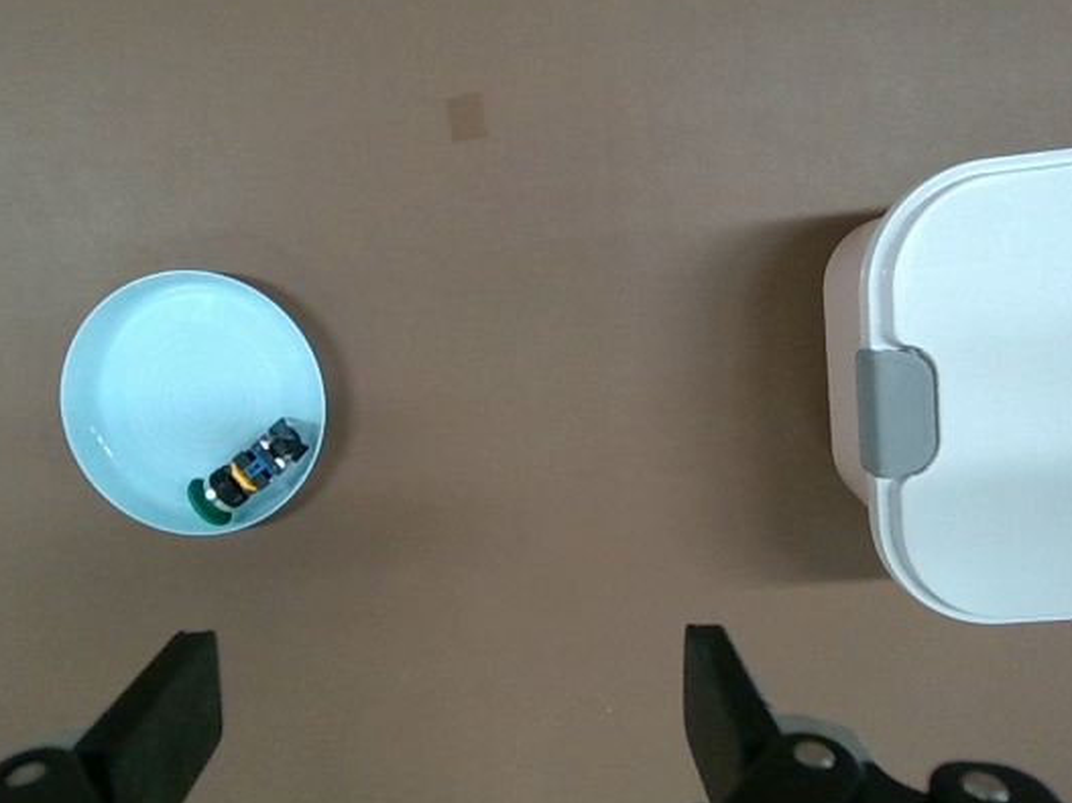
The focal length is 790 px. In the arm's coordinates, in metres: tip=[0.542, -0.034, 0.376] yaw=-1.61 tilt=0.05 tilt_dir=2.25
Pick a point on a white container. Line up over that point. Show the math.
White container: pixel (991, 305)
Spot straight below the gripper: (514, 365)
Offset right in the picture: about 0.238 m
Offset up in the picture: about 0.047 m
Picture right, in the arm's axes = (cos(yaw), sin(yaw)) = (cos(-1.61), sin(-1.61)) = (-0.039, -0.999)
Picture up, in the arm's axes = (-sin(yaw), cos(yaw)) = (0.999, -0.039)
Move = offset right * picture right + offset up * picture up = 0.238 * (-0.039, -0.999) + 0.047 * (0.999, -0.039) = (0.038, -0.240) m
New position = tip + move = (0.542, -0.034) + (0.038, -0.240) = (0.580, -0.274) m
Length of the move = sqrt(0.038^2 + (-0.240)^2) = 0.243 m
Lined up to begin with (within 0.02 m)? 0.243 >= 0.02, so no
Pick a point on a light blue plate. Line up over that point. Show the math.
Light blue plate: pixel (186, 364)
Spot straight below the gripper: (514, 365)
Offset right in the picture: about -0.230 m
Offset up in the picture: about 0.005 m
Picture right, in the arm's axes = (cos(yaw), sin(yaw)) = (cos(-1.61), sin(-1.61)) = (-0.039, -0.999)
Picture up, in the arm's axes = (-sin(yaw), cos(yaw)) = (0.999, -0.039)
Move = offset right * picture right + offset up * picture up = -0.230 * (-0.039, -0.999) + 0.005 * (0.999, -0.039) = (0.014, 0.230) m
New position = tip + move = (0.542, -0.034) + (0.014, 0.230) = (0.556, 0.196) m
Length of the move = sqrt(0.014^2 + 0.230^2) = 0.230 m
Lined up to begin with (within 0.02 m)? 0.230 >= 0.02, so no
